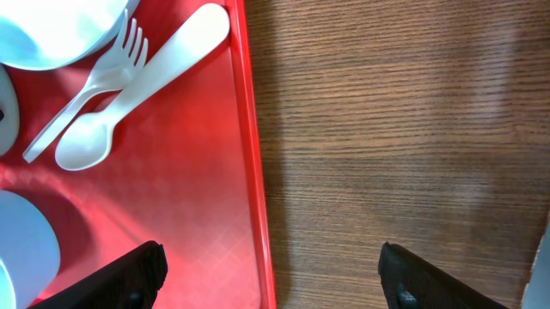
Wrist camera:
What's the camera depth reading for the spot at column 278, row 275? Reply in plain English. Its depth is about 7.8 inches.
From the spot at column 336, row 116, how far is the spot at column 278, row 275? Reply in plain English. Looks like 4.7 inches.
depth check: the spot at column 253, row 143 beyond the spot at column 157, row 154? No.
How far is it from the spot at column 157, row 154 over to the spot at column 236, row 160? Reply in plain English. I'd say 2.3 inches.
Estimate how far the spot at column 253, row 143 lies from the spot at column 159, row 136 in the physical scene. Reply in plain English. It comes to 2.9 inches.
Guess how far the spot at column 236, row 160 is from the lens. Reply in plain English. Close to 7.1 inches.
